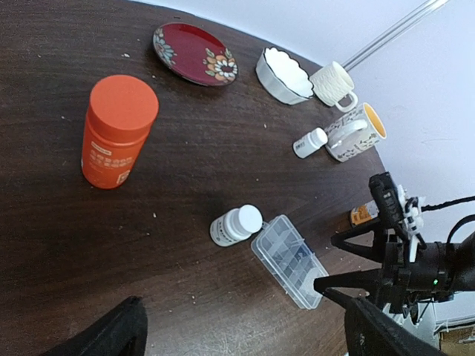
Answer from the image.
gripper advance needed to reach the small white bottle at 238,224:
139 mm
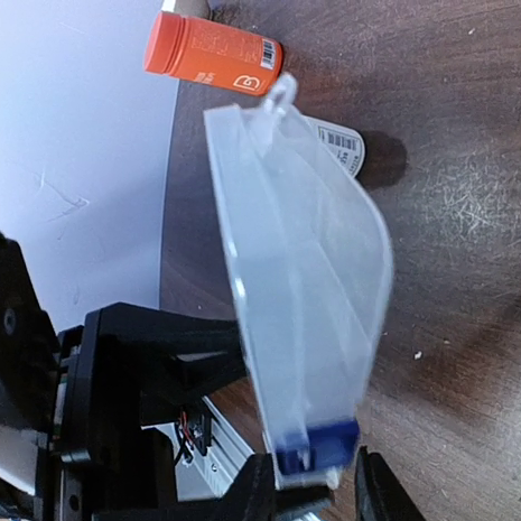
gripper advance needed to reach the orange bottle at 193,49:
225 mm
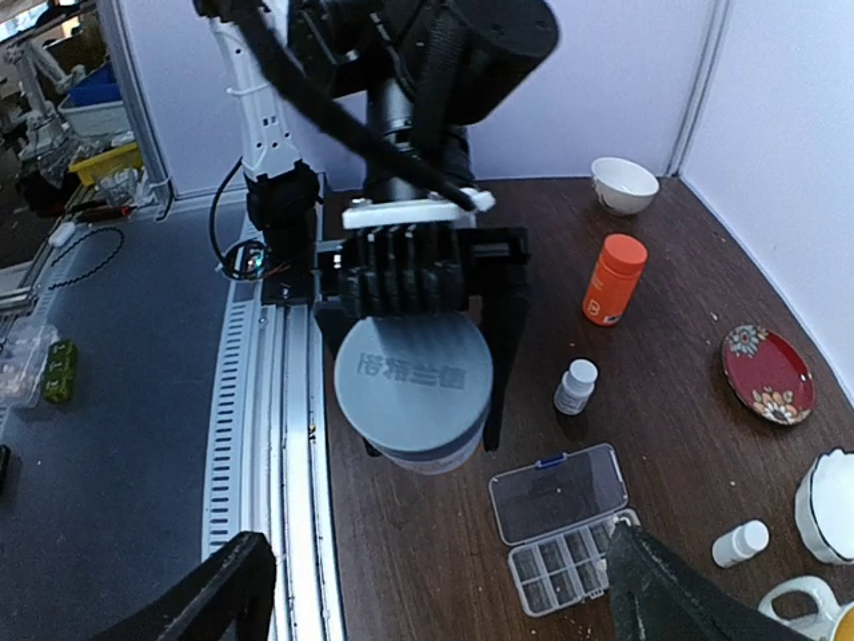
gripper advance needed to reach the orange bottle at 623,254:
396 mm
